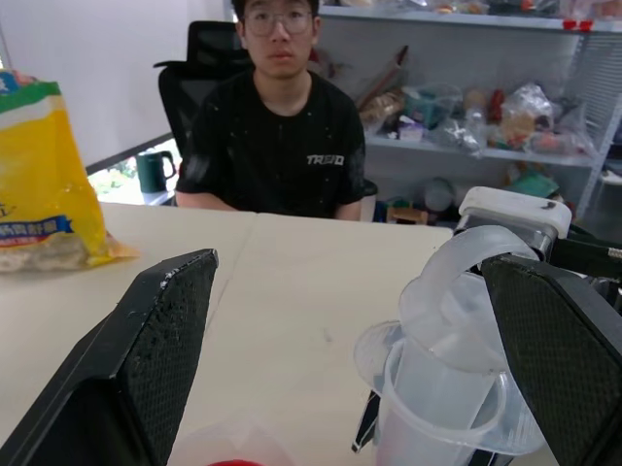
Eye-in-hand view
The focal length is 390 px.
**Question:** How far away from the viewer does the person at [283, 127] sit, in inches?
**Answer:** 35.8 in

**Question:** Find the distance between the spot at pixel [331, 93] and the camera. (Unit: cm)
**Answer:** 93.8 cm

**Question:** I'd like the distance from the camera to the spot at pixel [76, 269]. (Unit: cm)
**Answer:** 51.7 cm

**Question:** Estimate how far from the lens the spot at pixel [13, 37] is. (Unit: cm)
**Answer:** 78.5 cm

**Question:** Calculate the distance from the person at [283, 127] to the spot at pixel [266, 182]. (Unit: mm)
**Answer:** 139 mm

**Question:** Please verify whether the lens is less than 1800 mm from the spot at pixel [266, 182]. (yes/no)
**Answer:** Yes

